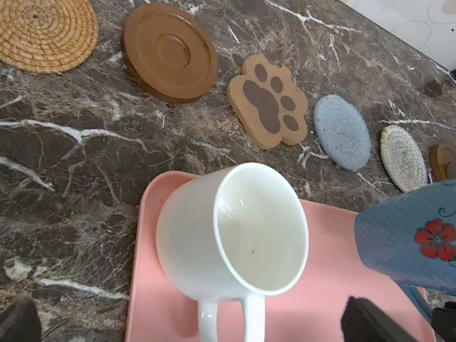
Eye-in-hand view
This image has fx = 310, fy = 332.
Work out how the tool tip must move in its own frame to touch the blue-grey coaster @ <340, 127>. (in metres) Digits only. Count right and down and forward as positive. (0.211, 0.085, 0.328)
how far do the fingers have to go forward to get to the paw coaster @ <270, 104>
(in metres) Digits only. 0.294
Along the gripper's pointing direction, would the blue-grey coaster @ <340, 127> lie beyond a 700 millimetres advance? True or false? False
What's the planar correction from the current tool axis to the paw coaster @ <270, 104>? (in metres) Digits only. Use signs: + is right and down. (0.100, 0.041)
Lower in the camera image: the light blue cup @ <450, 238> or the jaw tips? The jaw tips
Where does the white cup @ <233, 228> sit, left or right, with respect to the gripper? right
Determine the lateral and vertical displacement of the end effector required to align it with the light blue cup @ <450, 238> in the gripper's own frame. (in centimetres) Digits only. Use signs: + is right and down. (17.6, 5.8)
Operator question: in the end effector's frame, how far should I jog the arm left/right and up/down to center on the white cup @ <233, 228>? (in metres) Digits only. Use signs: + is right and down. (0.042, 0.111)
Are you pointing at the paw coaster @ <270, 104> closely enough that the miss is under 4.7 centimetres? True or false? False
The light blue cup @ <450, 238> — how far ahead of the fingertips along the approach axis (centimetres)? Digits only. 9.6
